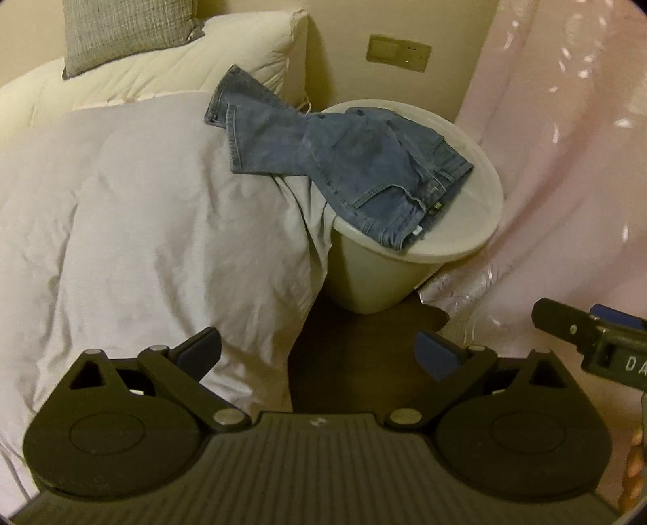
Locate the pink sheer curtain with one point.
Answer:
(566, 141)
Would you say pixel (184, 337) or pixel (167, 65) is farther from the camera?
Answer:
pixel (167, 65)
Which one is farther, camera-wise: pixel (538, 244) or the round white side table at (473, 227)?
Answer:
round white side table at (473, 227)
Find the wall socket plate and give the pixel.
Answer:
(398, 52)
